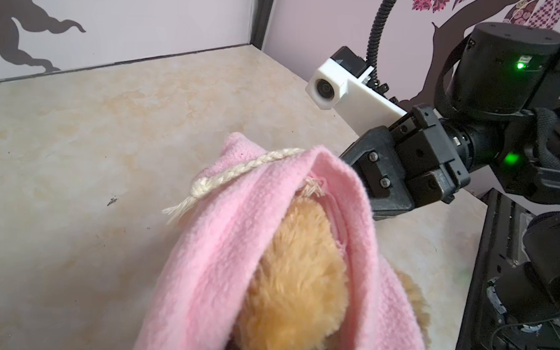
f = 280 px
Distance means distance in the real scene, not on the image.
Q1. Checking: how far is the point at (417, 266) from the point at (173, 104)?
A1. approx 48.2 cm

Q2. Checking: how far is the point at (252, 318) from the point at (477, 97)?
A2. approx 25.3 cm

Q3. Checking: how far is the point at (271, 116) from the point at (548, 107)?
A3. approx 42.8 cm

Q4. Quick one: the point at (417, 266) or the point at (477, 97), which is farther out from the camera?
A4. That's the point at (417, 266).

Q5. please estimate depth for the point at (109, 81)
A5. Maybe 50.0 cm.

